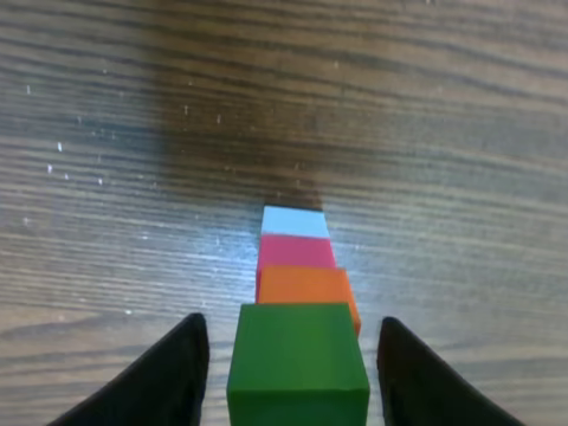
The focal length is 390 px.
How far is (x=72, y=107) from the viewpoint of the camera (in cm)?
15.3

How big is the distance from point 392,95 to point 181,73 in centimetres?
8.1

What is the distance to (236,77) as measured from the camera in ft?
0.49

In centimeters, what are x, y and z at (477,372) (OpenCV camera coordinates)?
(10.1, 8.3, 19.7)

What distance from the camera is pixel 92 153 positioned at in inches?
6.25

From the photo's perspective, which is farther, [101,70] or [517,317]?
[517,317]

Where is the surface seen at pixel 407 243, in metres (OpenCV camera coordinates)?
(0.055, 0.014, 0.171)

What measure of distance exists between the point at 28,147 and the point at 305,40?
0.12 meters

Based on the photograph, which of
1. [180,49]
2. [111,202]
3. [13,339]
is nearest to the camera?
[180,49]

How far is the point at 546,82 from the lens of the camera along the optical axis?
14.7cm

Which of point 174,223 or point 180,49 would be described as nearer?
point 180,49

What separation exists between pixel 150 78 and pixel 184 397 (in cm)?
11.6

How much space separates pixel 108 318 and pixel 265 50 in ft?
0.47

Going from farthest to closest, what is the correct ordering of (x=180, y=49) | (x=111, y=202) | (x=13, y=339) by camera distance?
(x=13, y=339) → (x=111, y=202) → (x=180, y=49)

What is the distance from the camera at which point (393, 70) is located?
5.78 inches

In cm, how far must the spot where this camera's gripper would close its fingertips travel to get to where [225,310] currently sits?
9.4

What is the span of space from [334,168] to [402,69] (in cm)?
4.6

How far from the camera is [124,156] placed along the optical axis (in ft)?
0.52

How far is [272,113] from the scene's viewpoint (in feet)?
0.50

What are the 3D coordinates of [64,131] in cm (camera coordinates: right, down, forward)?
(-8.8, -3.2, 15.6)

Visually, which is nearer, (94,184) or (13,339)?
(94,184)

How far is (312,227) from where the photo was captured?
14.9 centimetres

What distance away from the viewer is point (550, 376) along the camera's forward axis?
198mm

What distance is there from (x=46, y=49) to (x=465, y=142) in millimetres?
166

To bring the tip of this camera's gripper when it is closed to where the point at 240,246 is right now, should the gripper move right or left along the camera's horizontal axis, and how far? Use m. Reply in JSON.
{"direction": "left", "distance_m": 0.022}

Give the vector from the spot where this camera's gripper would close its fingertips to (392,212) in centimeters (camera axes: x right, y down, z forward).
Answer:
(4.4, -3.0, 6.9)

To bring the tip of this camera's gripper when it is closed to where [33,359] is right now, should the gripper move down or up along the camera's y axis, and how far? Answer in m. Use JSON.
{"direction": "down", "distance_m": 0.044}
